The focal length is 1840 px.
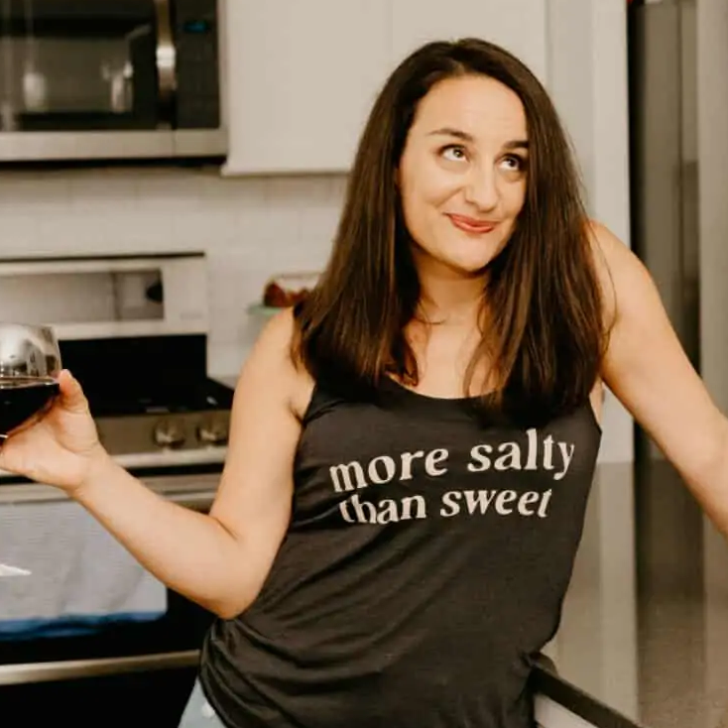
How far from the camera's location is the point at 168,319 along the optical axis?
4.01 metres

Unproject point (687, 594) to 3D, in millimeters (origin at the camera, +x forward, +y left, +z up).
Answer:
(2080, -367, -261)

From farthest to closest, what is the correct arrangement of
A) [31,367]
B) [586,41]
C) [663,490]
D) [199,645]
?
[586,41] → [199,645] → [663,490] → [31,367]

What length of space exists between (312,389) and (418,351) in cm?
11

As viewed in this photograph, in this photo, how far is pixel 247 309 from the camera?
4.14 metres

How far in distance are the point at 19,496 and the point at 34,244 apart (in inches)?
35.9

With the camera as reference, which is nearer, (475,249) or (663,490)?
(475,249)

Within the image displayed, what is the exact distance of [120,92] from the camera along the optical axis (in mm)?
3792

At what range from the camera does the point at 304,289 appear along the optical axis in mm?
4122

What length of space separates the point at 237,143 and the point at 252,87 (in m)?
0.12

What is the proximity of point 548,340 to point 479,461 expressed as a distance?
150mm

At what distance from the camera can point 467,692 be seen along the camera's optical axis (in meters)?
1.77

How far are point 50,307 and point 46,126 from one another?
0.44m

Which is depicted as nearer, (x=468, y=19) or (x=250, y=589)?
(x=250, y=589)

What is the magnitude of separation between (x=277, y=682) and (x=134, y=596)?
1.57 metres

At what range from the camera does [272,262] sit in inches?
166

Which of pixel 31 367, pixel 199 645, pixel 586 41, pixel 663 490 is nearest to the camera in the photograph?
pixel 31 367

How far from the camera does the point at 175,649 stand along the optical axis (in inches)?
134

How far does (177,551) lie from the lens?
176cm

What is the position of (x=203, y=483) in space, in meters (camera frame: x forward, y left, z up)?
(3.49, 0.30, -0.23)

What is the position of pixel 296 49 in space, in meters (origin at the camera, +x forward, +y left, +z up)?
(3.90, 0.14, 0.67)

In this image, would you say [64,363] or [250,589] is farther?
[64,363]

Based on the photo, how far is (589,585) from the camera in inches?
83.9
